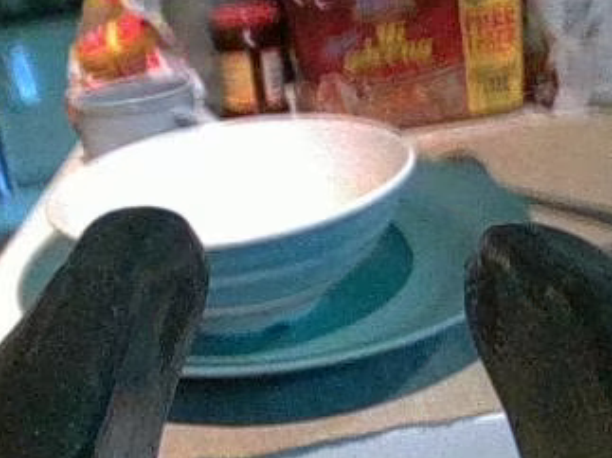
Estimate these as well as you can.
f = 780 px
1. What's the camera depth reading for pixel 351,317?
~32.1 cm
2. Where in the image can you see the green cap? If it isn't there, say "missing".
missing
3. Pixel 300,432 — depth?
~26.7 cm
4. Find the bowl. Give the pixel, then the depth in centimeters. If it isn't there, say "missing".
237,192, 38.1 cm
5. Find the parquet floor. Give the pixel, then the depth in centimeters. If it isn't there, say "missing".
missing
